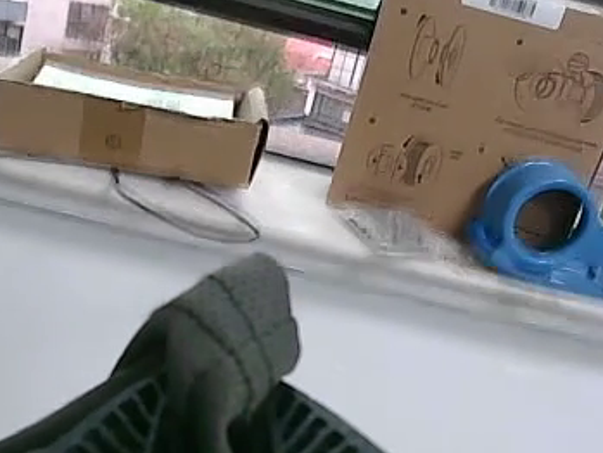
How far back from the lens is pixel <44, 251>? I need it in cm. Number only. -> 58.4
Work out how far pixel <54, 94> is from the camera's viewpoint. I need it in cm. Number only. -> 54.4
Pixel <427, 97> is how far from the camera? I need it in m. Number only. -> 0.641
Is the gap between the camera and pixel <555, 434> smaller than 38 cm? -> No.
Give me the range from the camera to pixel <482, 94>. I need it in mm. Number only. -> 639
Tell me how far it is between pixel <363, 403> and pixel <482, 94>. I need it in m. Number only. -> 0.268
